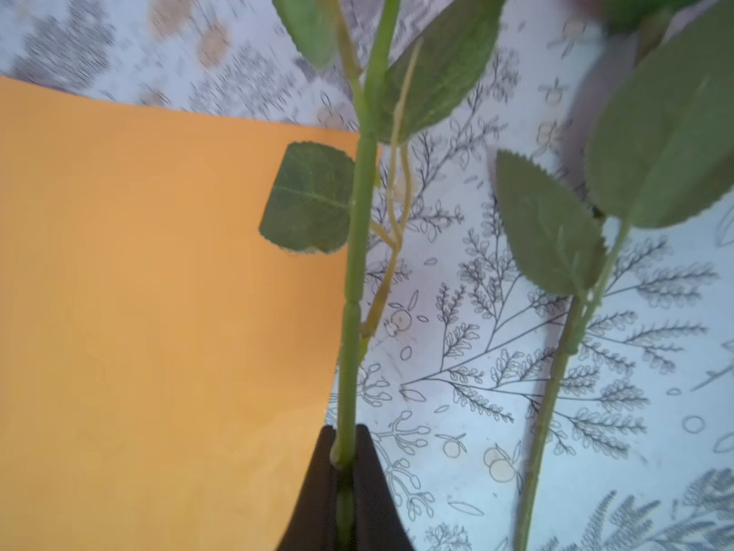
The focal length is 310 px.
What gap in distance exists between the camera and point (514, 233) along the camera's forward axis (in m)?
0.13

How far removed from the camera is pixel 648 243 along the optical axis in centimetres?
12.6

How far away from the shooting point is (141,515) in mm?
163

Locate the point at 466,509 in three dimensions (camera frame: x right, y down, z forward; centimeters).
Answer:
(4.1, 9.2, 13.6)

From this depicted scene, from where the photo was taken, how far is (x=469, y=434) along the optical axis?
136 millimetres

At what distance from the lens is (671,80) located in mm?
106

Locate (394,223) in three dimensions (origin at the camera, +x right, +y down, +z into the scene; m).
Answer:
(0.012, -0.022, 0.142)

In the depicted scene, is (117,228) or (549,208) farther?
(117,228)

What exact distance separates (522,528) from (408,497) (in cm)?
4.4

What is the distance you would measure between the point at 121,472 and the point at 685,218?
10.81 inches

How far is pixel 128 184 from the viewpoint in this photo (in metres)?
0.17

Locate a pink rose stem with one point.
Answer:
(356,286)

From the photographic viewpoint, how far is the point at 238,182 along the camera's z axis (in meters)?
0.16

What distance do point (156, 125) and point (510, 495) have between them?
0.800ft

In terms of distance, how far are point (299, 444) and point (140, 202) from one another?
0.15 meters

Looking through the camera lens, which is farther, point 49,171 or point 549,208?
point 49,171

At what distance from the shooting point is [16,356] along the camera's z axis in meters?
0.18

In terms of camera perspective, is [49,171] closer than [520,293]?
No
